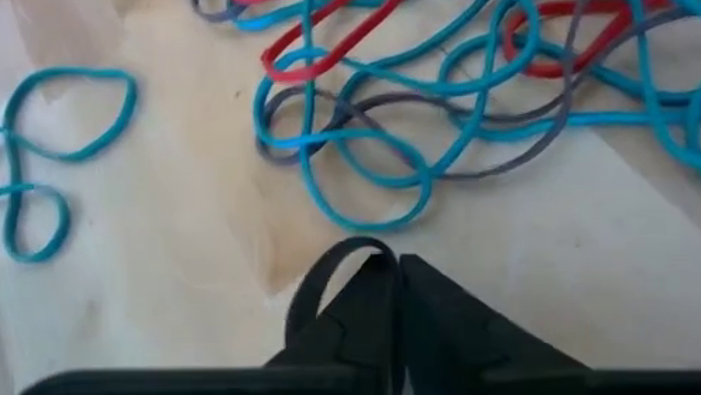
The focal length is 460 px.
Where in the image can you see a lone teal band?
(40, 148)

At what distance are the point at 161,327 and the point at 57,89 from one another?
0.369 ft

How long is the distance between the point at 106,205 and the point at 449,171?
0.113 m

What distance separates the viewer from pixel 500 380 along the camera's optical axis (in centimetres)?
5.3

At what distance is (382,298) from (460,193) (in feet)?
0.142

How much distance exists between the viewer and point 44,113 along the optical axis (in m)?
0.178

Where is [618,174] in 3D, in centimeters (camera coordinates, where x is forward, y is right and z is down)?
(10.2, 6.1, -0.5)

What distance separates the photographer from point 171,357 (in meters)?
0.126

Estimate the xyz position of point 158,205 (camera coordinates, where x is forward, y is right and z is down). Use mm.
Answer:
(144, -61, 2)

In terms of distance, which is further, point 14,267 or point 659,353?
point 14,267

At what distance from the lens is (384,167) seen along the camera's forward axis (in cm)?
12.1

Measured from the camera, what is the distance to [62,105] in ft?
0.577

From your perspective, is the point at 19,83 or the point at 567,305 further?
the point at 19,83

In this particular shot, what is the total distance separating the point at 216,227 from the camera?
0.134 m

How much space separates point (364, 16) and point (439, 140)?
0.163ft

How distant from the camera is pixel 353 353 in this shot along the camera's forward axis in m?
0.062

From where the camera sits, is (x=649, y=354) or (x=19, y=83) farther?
(x=19, y=83)

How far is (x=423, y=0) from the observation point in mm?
134
